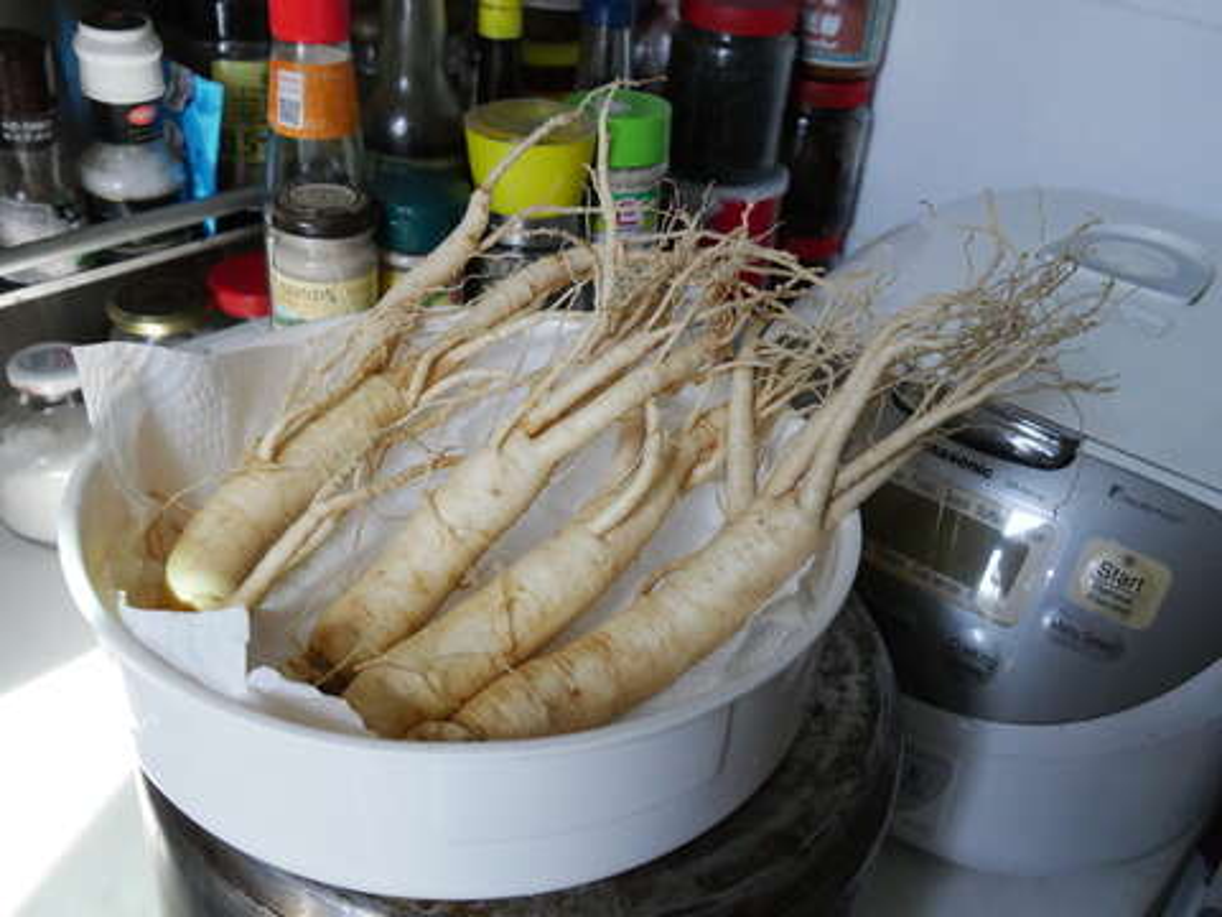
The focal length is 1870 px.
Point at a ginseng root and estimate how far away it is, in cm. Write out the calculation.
Pixel: (795, 515)
Opposite edges: (444, 739), (1070, 266)
Apparent size = sqrt((1070 - 444)^2 + (739 - 266)^2) = 785 px
Physical size ≈ 25.1 cm
Depth = focal length * physical size / apparent size = 1870 * 25.1 / 785 = 59.8 cm
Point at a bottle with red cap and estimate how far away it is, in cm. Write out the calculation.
Pixel: (823, 166)
Opposite edges: (813, 266), (836, 82)
Apparent size = sqrt((836 - 813)^2 + (266 - 82)^2) = 185 px
Physical size ≈ 9.6 cm
Depth = focal length * physical size / apparent size = 1870 * 9.6 / 185 = 97.0 cm
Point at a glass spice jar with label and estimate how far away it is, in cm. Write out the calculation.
Pixel: (126, 123)
Opposite edges: (113, 11), (141, 253)
Apparent size = sqrt((141 - 113)^2 + (253 - 11)^2) = 244 px
Physical size ≈ 10.2 cm
Depth = focal length * physical size / apparent size = 1870 * 10.2 / 244 = 78.2 cm
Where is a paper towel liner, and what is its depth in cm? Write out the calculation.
Pixel: (243, 401)
Opposite edges: (100, 452), (823, 620)
Apparent size = sqrt((823 - 100)^2 + (620 - 452)^2) = 742 px
Physical size ≈ 24.4 cm
Depth = focal length * physical size / apparent size = 1870 * 24.4 / 742 = 61.5 cm
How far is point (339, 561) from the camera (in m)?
0.630
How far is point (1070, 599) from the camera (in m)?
0.666
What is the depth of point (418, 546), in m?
0.608
